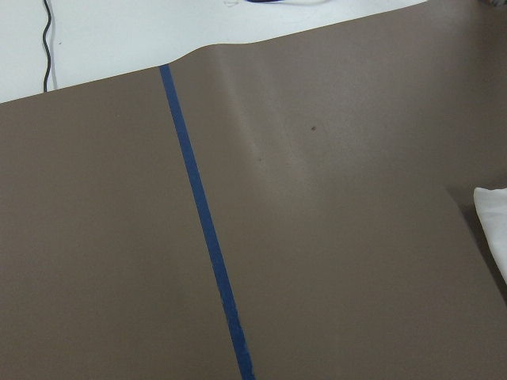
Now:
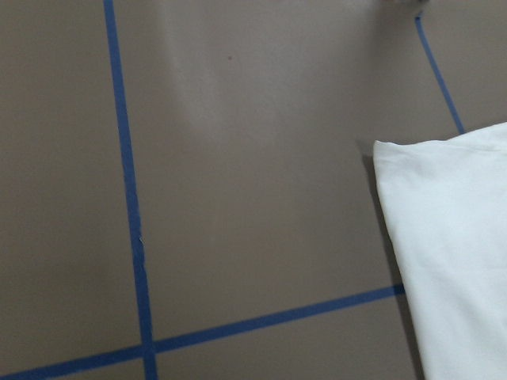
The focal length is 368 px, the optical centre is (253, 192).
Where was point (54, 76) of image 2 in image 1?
[130, 196]
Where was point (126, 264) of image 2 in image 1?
out of view
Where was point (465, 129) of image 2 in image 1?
out of view
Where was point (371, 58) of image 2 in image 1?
[486, 85]
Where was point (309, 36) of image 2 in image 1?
[401, 76]
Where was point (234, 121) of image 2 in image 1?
[335, 208]
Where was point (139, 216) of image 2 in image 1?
[248, 353]
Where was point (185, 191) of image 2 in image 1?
[295, 310]
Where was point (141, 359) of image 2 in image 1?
out of view
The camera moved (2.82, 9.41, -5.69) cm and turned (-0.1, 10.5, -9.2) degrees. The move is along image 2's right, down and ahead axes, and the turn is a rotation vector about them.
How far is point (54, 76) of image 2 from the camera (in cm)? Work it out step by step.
In image 1: (130, 196)
Lens distortion: small
Corrected for the turn = (130, 196) rotated by (0.1, -10.5, 9.2) degrees = (51, 169)
Disparity in y = 169 − 76 = 93 px
Pixels from centre = 169 − 192 = -23 px
Depth = (focal length × move down − pixels from centre × move ahead) ÷ disparity = (368 × 9.41 − (-23) × (-5.69)) ÷ 93 = (3462.88 − 130.87) ÷ 93 = 3332.01 ÷ 93 = 35.8 cm
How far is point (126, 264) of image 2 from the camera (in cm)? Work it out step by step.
In image 1: out of view, so can't triangulate
Depth by eye ≈ 31.4 cm
